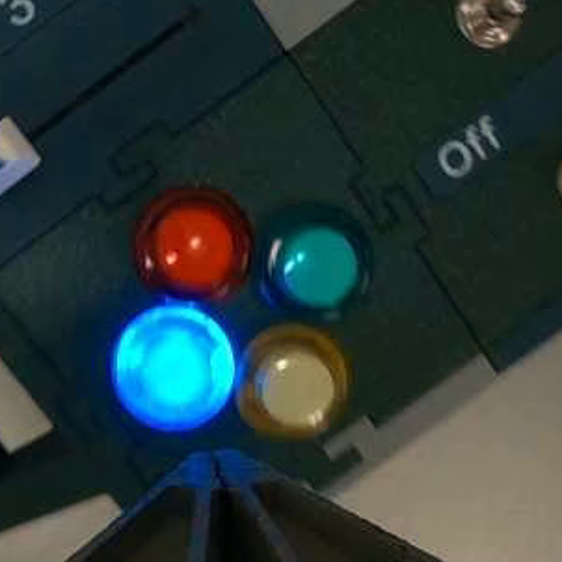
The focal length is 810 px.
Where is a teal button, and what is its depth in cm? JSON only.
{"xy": [317, 265], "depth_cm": 21.1}
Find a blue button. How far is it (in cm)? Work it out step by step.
Position in the image: (173, 367)
Edge pixels: (137, 314), (210, 423)
Apparent span = √((210 − 137)² + (423 − 314)²) = 131 px
Physical span ≈ 3.5 cm
Depth = focal length × physical span / apparent span = 810 × 3.5 / 131 = 21.6 cm
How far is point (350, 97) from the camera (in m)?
0.212
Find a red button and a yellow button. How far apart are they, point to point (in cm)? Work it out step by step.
Red button: at (194, 248), depth ≈ 20.7 cm
Yellow button: at (293, 380), depth ≈ 21.7 cm
Gap in the image plane ≈ 4.4 cm
Depth gap = 21.7 − 20.7 = 1.0 cm
Straight-line distance = √(gap in the image plane² + depth gap²) = √(4.4² + 1.0²) = 4.5 cm
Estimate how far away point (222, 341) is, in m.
0.216
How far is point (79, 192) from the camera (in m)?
0.212
